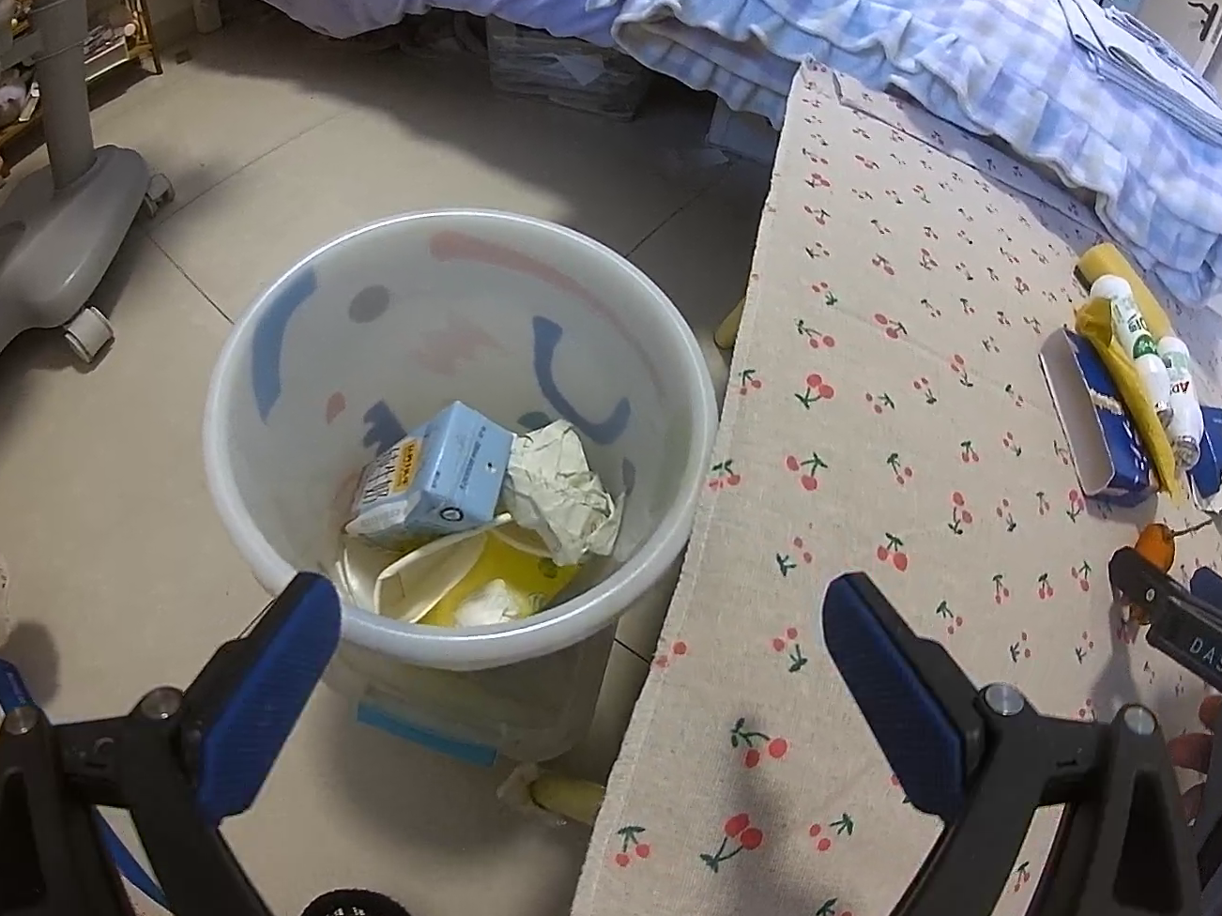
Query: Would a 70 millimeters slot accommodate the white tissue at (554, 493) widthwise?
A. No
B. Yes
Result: B
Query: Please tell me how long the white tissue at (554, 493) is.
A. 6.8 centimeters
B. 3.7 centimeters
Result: A
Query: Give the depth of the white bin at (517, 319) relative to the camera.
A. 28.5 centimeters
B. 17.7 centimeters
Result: A
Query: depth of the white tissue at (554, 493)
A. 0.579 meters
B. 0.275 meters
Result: B
